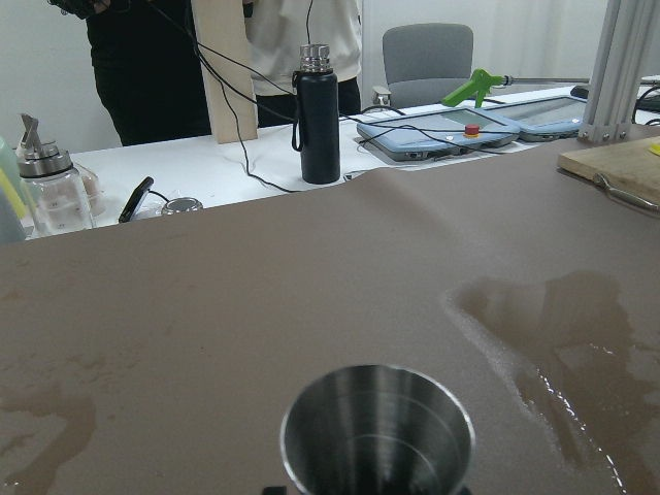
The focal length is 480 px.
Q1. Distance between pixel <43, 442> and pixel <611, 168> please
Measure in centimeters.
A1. around 58.3 cm

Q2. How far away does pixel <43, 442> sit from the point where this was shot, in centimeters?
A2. around 25.9 cm

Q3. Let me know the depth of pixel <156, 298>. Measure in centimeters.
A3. around 37.6 cm

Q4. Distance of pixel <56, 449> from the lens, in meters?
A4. around 0.255 m

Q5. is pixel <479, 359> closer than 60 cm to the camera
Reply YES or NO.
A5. YES

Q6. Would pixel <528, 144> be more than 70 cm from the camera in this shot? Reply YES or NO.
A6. YES

